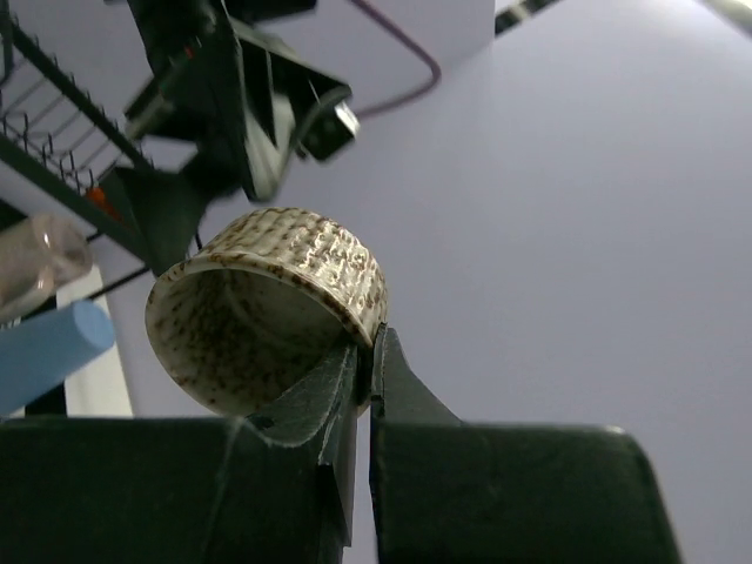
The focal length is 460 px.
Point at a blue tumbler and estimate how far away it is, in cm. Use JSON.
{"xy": [59, 341], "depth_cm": 45.8}
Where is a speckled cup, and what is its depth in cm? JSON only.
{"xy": [243, 316], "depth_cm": 17.0}
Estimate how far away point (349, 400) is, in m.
0.09
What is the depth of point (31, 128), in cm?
63.5
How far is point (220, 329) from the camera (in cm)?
16.2
